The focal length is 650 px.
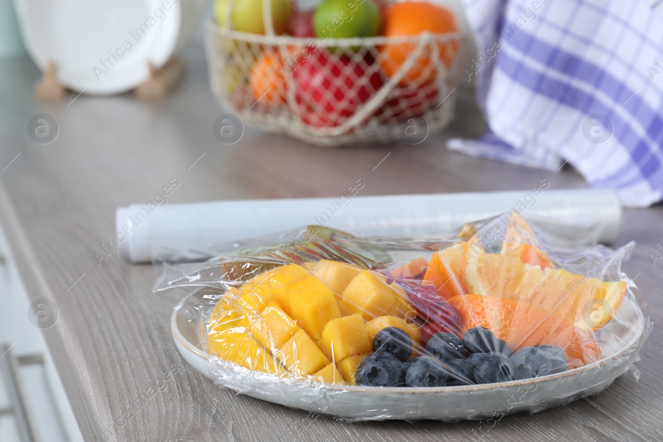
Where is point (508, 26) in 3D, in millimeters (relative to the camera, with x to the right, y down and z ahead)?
(237, -260, 871)

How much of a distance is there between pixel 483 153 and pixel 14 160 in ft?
2.24

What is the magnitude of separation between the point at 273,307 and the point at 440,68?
675 millimetres

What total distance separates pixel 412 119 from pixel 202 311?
0.70 meters

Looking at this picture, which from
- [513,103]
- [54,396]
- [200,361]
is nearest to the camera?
[200,361]

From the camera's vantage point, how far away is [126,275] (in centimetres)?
57

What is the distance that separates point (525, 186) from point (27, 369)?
0.63 metres

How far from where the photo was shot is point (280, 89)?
97 cm

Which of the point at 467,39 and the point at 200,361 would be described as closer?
the point at 200,361

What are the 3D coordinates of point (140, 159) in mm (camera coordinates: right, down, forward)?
(-281, -91, 950)

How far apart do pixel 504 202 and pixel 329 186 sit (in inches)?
10.8

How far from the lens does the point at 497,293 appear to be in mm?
372

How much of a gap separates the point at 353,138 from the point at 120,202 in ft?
1.21

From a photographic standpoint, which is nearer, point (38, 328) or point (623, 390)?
point (623, 390)

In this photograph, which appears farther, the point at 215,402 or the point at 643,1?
the point at 643,1

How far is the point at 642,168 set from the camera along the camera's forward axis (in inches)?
30.8

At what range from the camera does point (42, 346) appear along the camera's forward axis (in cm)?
63

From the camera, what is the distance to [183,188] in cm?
82

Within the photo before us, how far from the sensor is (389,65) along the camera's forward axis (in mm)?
921

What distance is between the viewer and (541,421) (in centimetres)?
36

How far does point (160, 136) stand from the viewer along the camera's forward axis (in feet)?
3.57

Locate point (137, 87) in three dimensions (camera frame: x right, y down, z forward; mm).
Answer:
(-418, -289, 1394)

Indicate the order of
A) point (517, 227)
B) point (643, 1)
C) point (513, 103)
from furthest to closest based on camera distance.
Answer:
point (513, 103) > point (643, 1) > point (517, 227)
